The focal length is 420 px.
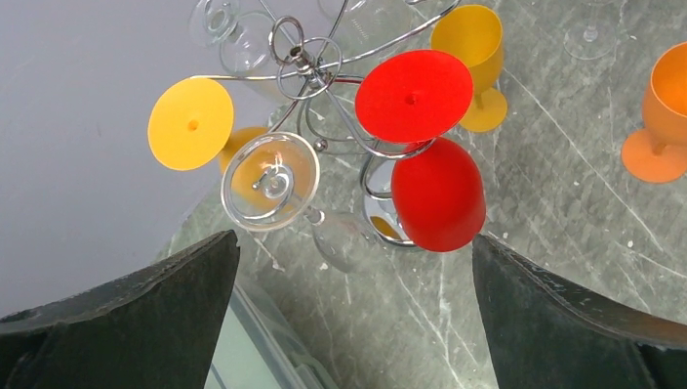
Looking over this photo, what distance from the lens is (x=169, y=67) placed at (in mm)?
604

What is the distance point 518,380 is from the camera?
10.0cm

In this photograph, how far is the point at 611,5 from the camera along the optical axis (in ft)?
1.898

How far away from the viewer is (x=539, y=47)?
602 millimetres

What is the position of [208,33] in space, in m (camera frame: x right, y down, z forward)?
(-0.115, -0.137, 0.365)

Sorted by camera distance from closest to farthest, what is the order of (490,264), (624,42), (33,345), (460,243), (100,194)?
(33,345) < (490,264) < (460,243) < (624,42) < (100,194)

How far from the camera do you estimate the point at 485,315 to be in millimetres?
129

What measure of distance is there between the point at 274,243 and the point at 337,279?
0.124m

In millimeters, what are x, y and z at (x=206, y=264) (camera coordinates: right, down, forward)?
(-40, 20, 125)

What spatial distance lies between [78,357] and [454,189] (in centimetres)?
28.9

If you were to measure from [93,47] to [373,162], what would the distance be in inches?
15.50

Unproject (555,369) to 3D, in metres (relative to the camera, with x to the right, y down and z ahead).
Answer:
(0.042, 0.035, 0.080)

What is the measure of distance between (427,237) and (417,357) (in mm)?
245

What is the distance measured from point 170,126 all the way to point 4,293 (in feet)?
1.611

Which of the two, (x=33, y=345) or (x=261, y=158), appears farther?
(x=261, y=158)

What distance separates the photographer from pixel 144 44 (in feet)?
1.853

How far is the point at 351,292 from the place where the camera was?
23.39 inches

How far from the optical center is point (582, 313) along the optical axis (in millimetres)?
77

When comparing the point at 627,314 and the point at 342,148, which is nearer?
the point at 627,314

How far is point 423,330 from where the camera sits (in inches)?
21.23

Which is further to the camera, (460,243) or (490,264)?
(460,243)

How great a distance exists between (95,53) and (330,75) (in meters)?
0.365

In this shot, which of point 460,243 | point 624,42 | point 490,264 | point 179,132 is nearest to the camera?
point 490,264
